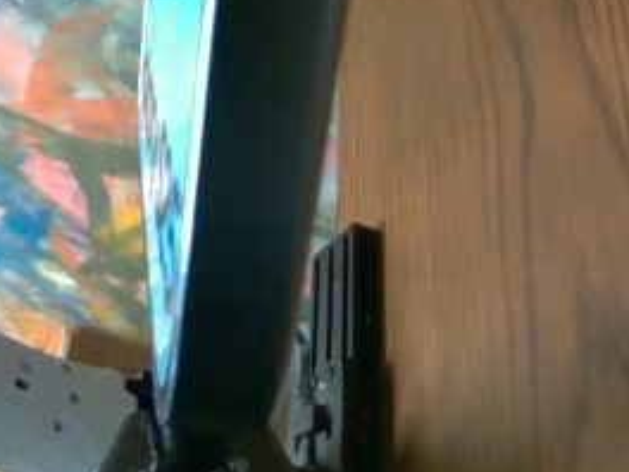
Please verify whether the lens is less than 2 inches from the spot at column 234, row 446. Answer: no
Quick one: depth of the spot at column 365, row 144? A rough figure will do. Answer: Estimated at 64 centimeters.
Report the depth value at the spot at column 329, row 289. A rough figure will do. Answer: Roughly 57 centimeters.
